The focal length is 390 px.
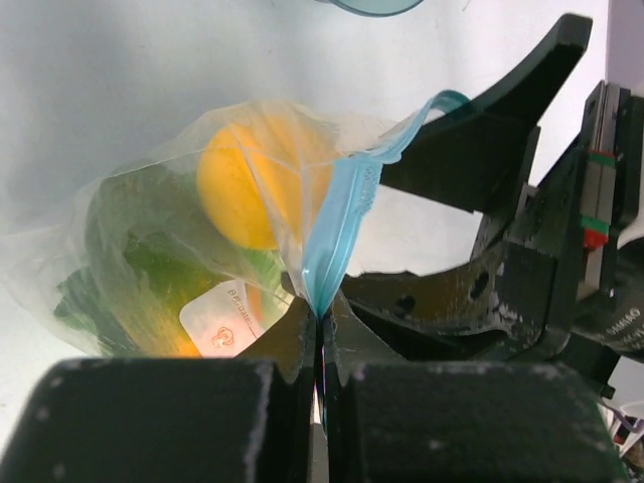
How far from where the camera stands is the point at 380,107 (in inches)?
14.20

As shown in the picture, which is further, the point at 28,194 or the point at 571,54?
the point at 28,194

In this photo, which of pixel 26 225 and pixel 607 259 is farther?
pixel 26 225

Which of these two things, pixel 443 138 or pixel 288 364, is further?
pixel 443 138

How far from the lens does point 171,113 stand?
0.278 metres

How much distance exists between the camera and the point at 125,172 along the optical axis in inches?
10.66

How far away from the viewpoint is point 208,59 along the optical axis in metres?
0.282

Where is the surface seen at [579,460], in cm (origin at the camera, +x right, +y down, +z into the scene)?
(1.9, 1.7, 2.9)

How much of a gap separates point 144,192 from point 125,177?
0.016 m

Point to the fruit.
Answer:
(247,186)

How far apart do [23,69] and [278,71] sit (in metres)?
0.164

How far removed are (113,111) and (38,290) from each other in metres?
0.130

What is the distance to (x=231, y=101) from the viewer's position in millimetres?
295

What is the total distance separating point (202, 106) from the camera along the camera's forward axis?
0.939 feet

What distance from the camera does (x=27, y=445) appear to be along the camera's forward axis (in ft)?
0.100

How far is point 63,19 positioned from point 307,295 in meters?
0.243

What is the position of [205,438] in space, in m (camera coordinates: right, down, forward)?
(-0.009, 0.016, 0.031)

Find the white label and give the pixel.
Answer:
(226,317)

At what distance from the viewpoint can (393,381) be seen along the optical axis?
0.110 ft
